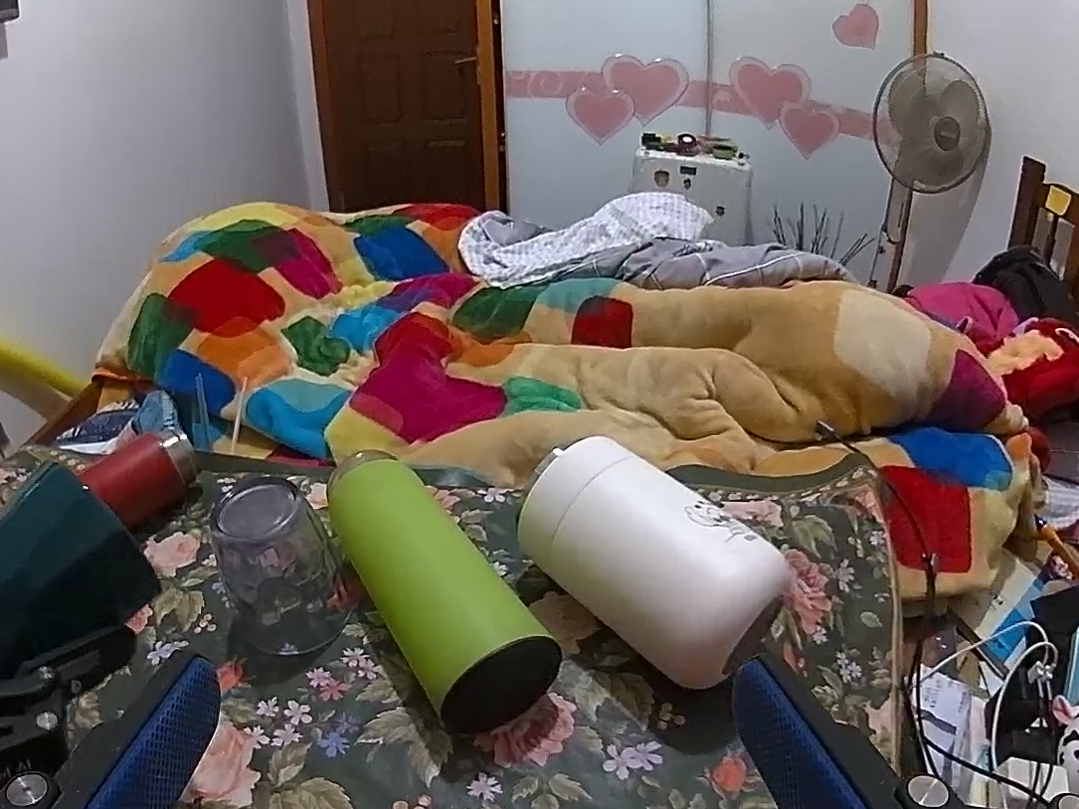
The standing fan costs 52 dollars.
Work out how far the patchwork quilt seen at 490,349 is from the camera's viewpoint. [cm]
Approx. 76.7 centimeters.

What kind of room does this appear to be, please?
A bedroom

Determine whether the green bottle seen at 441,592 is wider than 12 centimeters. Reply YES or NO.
NO.

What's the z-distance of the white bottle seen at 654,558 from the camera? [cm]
Approx. 27.3 centimeters.

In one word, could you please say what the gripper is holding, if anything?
Nothing

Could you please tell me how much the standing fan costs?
52 dollars

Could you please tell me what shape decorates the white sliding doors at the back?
Pink hearts

